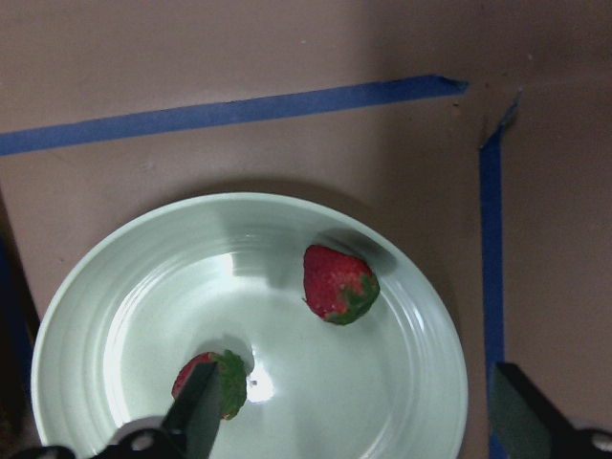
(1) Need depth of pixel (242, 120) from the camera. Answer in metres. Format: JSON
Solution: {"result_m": 0.200}
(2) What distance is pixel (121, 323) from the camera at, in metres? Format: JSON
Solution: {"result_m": 0.212}
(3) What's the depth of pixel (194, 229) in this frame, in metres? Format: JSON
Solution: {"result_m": 0.196}
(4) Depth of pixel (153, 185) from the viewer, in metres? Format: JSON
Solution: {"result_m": 0.207}
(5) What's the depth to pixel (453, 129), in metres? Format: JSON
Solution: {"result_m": 0.201}
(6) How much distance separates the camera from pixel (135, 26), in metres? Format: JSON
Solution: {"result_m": 0.190}
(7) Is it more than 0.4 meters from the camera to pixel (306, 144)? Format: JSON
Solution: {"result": false}
